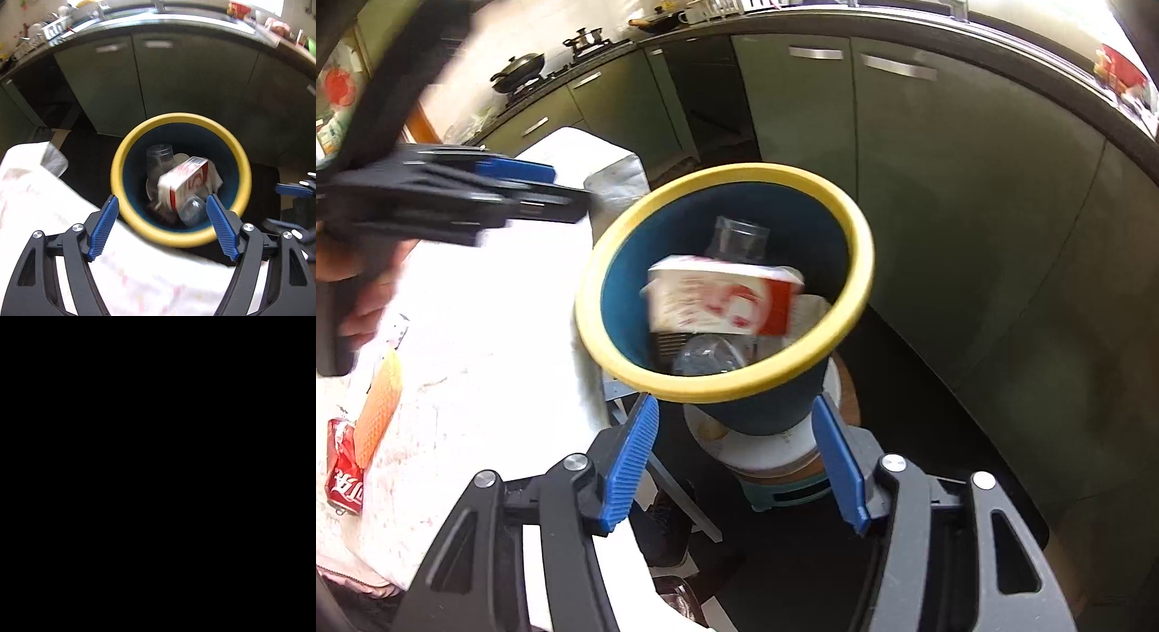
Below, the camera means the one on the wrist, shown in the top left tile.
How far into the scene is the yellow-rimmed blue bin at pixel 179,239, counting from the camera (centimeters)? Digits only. 18.5
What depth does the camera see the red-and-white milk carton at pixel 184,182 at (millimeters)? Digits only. 246
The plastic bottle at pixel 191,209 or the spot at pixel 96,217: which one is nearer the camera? spot at pixel 96,217
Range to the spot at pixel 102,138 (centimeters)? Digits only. 104.3
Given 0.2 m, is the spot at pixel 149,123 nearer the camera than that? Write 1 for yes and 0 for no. 0
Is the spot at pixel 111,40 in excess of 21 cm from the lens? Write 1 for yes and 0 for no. 1
